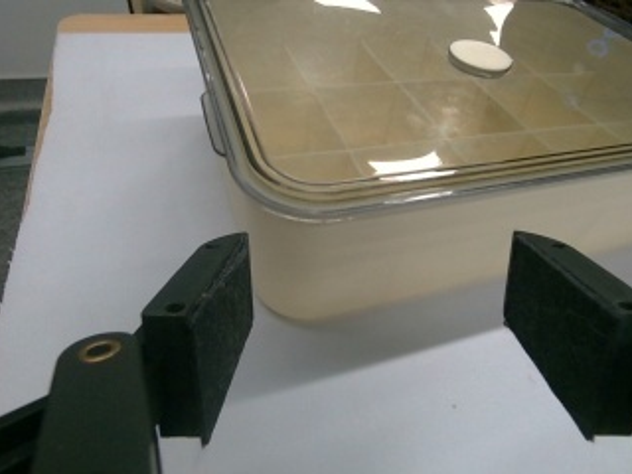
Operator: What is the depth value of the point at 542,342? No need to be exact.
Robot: I'd estimate 86 mm.
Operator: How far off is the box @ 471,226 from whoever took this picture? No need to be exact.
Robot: Estimated at 176 mm.
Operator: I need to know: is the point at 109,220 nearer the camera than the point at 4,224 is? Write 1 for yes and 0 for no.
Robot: 1
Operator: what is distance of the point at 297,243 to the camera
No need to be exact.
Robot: Looks like 156 mm.
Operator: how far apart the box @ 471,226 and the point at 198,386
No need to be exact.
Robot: ~137 mm
